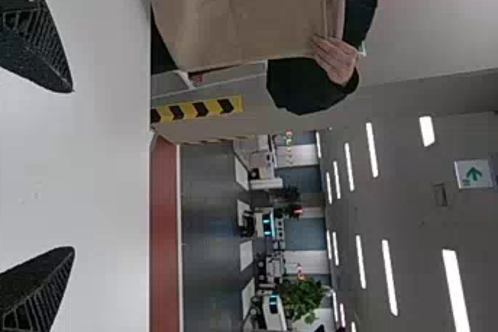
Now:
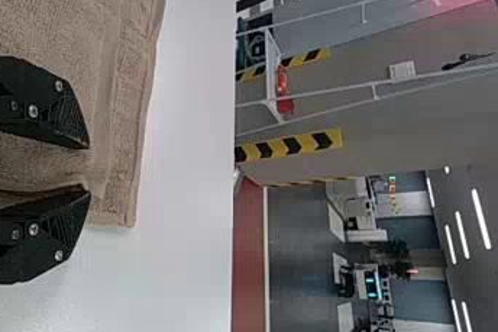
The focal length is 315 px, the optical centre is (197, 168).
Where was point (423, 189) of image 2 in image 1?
[313, 142]
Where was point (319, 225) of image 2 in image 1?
[226, 177]
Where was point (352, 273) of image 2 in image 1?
[253, 216]
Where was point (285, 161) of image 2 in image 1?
[195, 123]
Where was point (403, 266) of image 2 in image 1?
[294, 207]
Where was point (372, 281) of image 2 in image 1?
[268, 222]
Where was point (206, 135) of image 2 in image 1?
[132, 133]
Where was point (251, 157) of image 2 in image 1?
[164, 118]
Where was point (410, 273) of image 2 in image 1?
[297, 213]
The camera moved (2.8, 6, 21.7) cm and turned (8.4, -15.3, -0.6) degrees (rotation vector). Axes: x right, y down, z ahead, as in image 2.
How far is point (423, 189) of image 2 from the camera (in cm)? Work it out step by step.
Same point in image 1: (313, 142)
Lens distortion: small
Without the rotation = (313, 142) rotated by (-8.4, 15.3, 0.6) degrees = (422, 190)
Disparity in x = 422 - 423 = -1 px, too small to triangulate
Depth by eye ≈ 1096.5 cm
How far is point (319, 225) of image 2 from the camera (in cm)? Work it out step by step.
Same point in image 1: (226, 177)
Lens distortion: small
Without the rotation = (226, 177) rotated by (-8.4, 15.3, 0.6) degrees = (316, 227)
Disparity in x = 316 - 319 = -3 px, too small to triangulate
Depth by eye ≈ 513.5 cm
